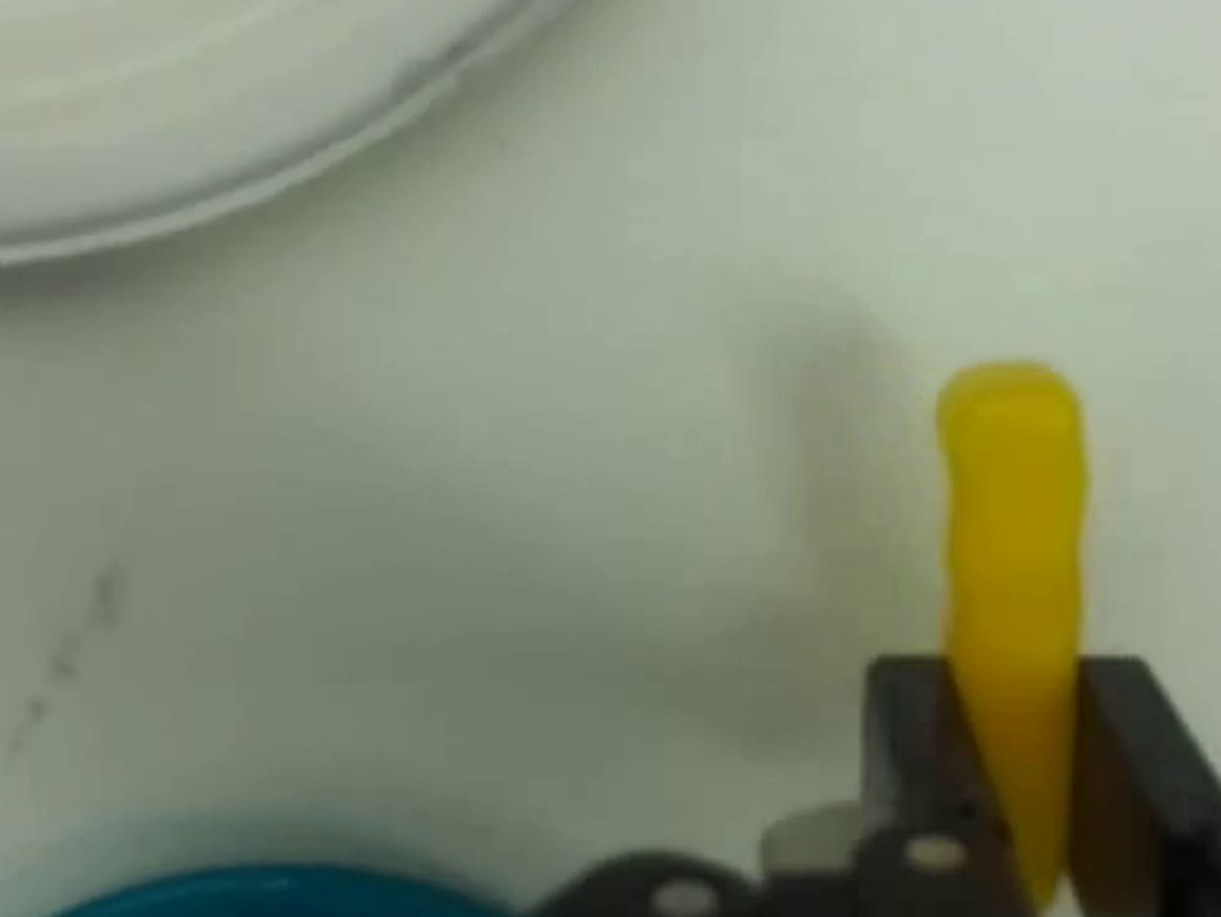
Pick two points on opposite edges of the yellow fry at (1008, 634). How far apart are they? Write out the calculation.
Real size ~ 1.2 cm
Edges: (944, 637), (1080, 632)
Apparent size = sqrt((1080 - 944)**2 + (637 - 632)**2) = 136 px
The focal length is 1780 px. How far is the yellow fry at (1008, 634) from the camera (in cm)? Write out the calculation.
Distance from the camera = focal length * real size / apparent size = 1780 * 1.2 / 136 = 15.7 cm
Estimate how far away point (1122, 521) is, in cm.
19.6
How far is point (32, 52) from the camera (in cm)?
15.9
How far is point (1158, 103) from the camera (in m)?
0.181
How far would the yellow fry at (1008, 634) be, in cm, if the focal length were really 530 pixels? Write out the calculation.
Distance from the camera = focal length * real size / apparent size = 530 * 1.2 / 136 = 4.7 cm
